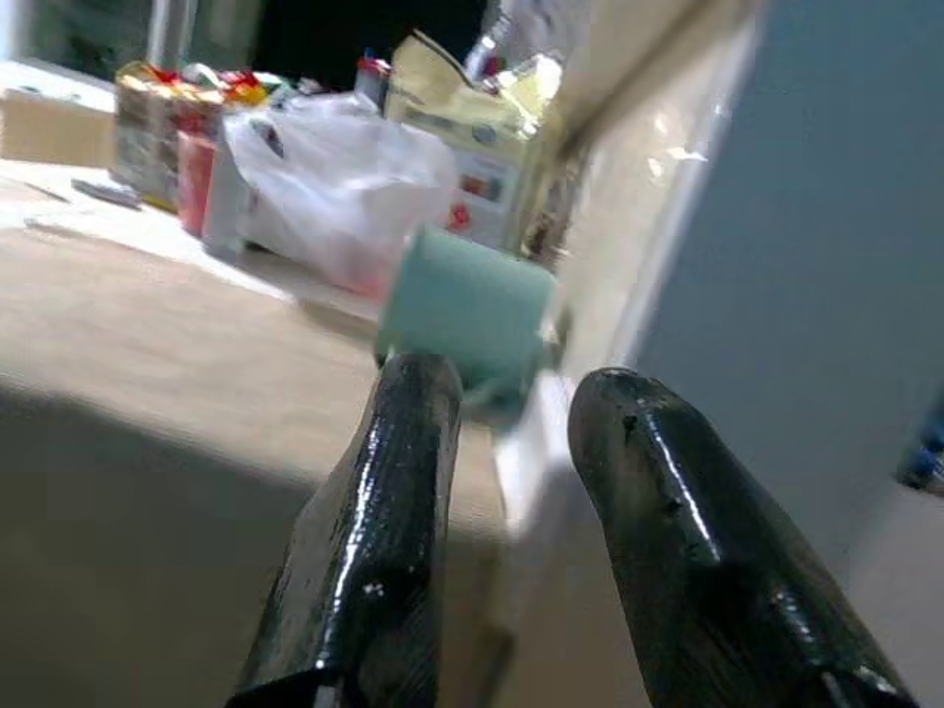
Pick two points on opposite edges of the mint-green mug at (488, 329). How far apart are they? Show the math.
Actual size ~ 8.4 cm
Edges: (391, 294), (542, 349)
Apparent size = sqrt((542 - 391)**2 + (349 - 294)**2) = 161 px
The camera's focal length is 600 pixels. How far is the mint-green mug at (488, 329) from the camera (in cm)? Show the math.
Depth = focal length * actual size / apparent size = 600 * 8.4 / 161 = 31.3 cm
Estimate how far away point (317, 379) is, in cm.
30.4
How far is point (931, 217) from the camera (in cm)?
18.6
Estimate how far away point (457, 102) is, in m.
0.55
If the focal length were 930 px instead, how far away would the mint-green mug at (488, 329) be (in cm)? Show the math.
Depth = focal length * actual size / apparent size = 930 * 8.4 / 161 = 48.5 cm
